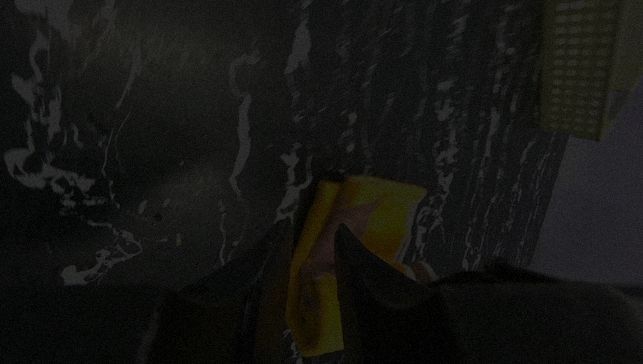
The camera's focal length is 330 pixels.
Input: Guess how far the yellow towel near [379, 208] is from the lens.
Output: 27 cm
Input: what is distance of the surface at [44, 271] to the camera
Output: 15 cm
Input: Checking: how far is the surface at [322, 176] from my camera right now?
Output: 24 cm
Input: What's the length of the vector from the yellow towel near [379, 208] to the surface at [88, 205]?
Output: 19 cm
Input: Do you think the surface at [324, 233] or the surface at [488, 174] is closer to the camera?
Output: the surface at [324, 233]
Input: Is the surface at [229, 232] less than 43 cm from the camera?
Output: yes
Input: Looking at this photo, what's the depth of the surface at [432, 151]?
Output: 34 cm
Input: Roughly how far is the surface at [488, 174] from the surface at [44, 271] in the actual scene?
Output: 47 cm
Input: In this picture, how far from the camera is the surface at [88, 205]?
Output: 15 cm
